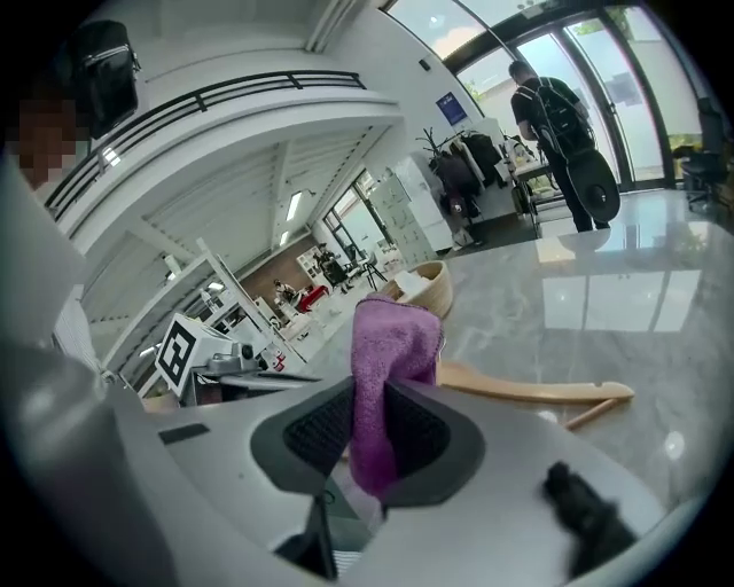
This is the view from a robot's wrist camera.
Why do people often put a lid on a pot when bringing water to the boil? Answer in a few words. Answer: To trap heat and boil faster
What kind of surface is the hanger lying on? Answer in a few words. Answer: A shiny grey marble-look tabletop
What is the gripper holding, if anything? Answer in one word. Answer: Cloth
What is the Euclidean distance between the spot at pixel (449, 288) and the purple cloth @ (396, 338), in metres? Just the number. Answer: 0.3
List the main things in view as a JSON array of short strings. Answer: ["purple cloth", "wooden hanger", "basket", "gripper", "table", "person with a backpack", "coat rack with clothes", "glass doors", "balcony railing", "black-and-white marker"]
